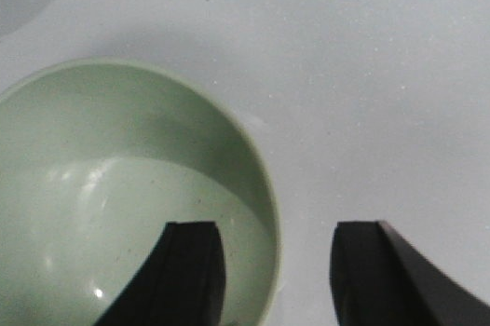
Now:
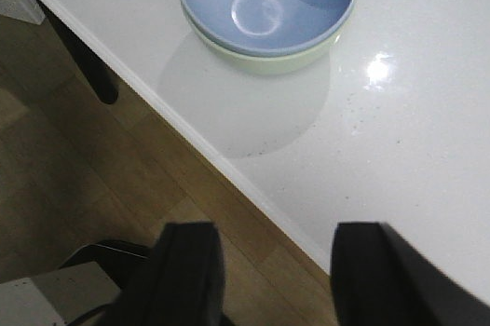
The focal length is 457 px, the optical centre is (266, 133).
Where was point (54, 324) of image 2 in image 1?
out of view
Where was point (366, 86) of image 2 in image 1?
hidden
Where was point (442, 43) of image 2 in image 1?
[485, 186]
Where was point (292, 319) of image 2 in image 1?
hidden
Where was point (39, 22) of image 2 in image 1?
out of view
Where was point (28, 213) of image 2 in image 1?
hidden
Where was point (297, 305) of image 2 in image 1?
hidden
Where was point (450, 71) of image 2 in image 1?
out of view
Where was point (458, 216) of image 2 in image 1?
out of view
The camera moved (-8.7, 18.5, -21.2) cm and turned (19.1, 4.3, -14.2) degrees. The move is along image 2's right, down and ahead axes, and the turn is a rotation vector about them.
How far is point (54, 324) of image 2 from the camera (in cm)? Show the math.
Same point in image 1: out of view, so can't triangulate
Depth by eye ≈ 64.6 cm
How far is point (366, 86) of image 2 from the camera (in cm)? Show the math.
Same point in image 1: hidden, so can't triangulate
Depth by eye ≈ 38.0 cm
